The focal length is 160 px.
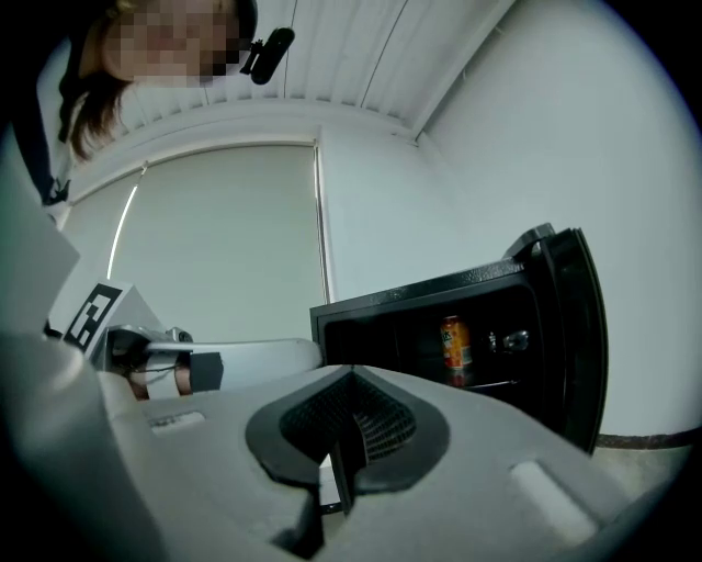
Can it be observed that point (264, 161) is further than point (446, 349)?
Yes

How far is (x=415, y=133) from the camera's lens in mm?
1354

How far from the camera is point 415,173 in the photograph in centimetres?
118.8

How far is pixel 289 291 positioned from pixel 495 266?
900 millimetres

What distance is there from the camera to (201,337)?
685 millimetres

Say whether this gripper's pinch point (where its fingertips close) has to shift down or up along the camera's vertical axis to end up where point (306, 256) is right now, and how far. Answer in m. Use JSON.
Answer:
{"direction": "up", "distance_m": 0.205}

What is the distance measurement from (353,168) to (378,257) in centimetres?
67.2

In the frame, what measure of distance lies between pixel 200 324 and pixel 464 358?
3.737ft

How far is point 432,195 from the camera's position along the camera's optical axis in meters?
1.157

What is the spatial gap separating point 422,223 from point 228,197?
4.391 feet

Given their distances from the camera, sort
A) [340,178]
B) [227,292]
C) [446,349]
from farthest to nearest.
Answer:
[340,178] → [227,292] → [446,349]

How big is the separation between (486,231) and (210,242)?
1797mm

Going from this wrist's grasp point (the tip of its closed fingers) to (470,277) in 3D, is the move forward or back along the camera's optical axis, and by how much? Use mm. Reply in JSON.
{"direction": "forward", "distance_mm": 67}

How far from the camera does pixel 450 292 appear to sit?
185mm

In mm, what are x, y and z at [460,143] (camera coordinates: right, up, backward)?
(898, 1151, -991)

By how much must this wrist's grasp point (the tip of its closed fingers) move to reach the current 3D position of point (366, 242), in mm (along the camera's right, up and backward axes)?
(84, 258, -736)

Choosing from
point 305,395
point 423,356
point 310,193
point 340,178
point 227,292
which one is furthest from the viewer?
point 310,193

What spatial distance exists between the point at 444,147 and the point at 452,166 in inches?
9.26

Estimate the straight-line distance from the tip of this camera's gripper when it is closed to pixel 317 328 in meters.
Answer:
0.203

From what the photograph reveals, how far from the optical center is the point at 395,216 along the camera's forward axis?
95.8 centimetres

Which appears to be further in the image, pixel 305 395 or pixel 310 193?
pixel 310 193

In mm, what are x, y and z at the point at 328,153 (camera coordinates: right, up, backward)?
(-163, 895, -981)

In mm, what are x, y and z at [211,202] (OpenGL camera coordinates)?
(-967, 544, -872)

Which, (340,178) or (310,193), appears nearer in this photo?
(340,178)

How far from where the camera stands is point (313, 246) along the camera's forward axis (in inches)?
39.50

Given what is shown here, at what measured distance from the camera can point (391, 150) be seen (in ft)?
3.974

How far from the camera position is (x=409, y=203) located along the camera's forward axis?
103.8 cm
